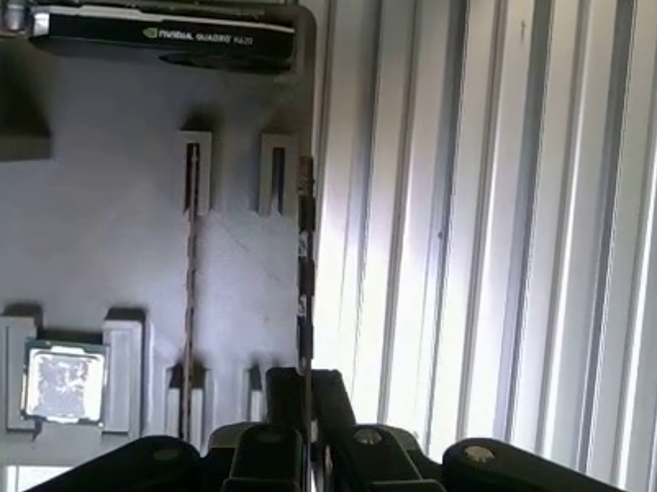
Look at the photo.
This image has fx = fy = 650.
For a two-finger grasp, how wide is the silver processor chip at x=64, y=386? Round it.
Around 3 centimetres.

